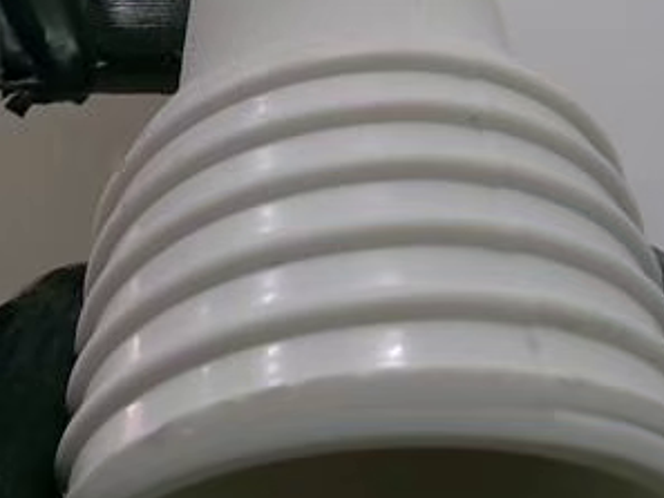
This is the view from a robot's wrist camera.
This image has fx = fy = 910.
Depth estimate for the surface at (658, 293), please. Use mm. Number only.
65
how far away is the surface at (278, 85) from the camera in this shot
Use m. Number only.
0.064
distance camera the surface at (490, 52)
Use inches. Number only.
2.6
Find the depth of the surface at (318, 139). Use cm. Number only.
6.1
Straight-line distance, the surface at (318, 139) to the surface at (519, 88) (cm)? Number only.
1.7
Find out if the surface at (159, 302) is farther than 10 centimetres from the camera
No.
